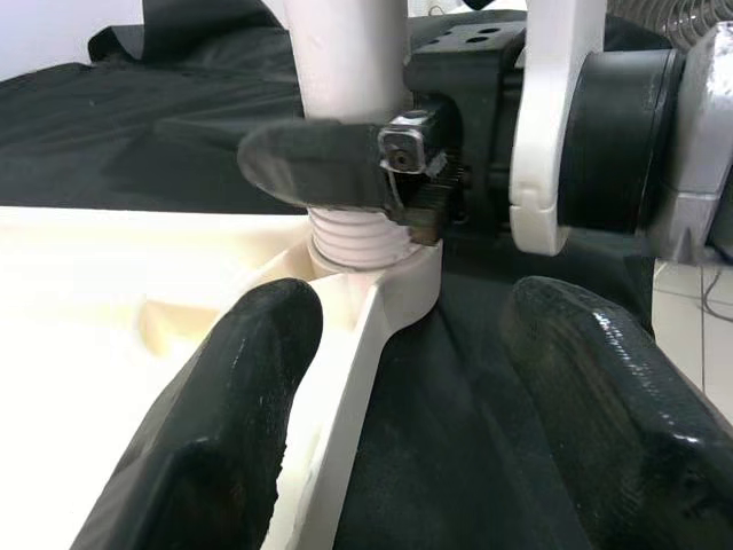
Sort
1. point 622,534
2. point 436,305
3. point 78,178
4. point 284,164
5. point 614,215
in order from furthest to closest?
point 78,178
point 436,305
point 284,164
point 614,215
point 622,534

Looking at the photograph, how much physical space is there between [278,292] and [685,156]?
88 millimetres

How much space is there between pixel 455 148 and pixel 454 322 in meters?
0.081

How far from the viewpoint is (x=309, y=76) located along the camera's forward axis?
0.142 metres

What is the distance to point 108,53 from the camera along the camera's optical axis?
1.677ft

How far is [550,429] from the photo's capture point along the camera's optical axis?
7.9 centimetres

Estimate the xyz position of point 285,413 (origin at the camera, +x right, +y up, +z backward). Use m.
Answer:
(-0.014, -0.022, -0.077)

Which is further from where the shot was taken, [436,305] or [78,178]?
[78,178]

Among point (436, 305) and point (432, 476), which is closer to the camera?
point (432, 476)

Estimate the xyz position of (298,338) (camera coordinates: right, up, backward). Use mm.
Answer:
(-14, -12, -88)

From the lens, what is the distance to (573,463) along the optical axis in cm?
7.1

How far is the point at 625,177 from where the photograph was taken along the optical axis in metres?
0.104

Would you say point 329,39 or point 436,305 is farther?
point 436,305

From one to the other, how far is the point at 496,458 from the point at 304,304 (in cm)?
8.7

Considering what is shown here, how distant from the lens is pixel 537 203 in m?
0.111

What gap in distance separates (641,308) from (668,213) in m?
0.081

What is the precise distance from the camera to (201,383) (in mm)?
63

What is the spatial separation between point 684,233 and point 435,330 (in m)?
0.094

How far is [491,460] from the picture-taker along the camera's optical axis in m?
0.142

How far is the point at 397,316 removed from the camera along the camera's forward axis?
176mm

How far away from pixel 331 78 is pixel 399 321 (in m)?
0.089

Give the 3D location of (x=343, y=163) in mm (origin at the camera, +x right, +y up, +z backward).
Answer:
(-8, 31, -127)

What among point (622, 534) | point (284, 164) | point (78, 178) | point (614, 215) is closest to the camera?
point (622, 534)
